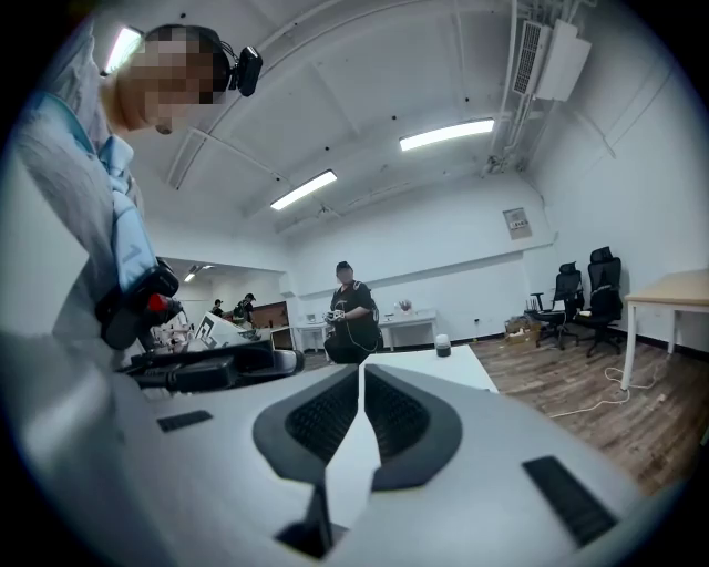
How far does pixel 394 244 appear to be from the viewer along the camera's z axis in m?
3.22

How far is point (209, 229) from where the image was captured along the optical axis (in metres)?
2.48

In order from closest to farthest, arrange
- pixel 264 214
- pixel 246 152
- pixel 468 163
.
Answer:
1. pixel 246 152
2. pixel 468 163
3. pixel 264 214

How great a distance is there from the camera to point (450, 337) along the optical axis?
9.283ft

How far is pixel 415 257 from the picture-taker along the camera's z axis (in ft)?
10.04

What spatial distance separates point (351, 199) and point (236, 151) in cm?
217.4

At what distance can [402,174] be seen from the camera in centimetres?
270.5

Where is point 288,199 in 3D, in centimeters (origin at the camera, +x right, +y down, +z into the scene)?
(-113.8, -131.4, 239.7)

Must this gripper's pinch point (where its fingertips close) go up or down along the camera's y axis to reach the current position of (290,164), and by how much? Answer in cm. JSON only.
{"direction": "up", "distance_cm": 201.8}

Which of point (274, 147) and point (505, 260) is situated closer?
point (274, 147)

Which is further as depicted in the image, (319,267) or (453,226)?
(319,267)

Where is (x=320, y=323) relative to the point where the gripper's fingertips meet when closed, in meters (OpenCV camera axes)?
(-0.869, 0.887, 3.518)

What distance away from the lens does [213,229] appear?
2.54m

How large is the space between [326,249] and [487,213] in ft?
11.34

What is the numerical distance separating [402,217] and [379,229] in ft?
1.74

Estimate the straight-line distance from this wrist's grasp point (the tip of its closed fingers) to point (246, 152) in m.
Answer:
3.04

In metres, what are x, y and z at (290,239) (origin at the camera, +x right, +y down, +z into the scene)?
(-1.899, -1.163, 4.332)

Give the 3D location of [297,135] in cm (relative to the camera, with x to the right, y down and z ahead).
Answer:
(-88.8, -208.6, 184.7)

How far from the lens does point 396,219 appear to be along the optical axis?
320.0 cm

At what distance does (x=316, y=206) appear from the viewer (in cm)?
350.1

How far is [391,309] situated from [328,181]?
8.383 feet

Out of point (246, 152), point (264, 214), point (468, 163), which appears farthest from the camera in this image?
point (264, 214)

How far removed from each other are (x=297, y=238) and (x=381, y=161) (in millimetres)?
2837

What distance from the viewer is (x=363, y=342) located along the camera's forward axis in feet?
5.35

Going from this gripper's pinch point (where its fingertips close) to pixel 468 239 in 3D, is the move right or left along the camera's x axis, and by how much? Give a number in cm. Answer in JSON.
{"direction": "right", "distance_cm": 195.8}

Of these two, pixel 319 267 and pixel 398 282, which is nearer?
pixel 398 282

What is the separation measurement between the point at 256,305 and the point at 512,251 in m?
6.75
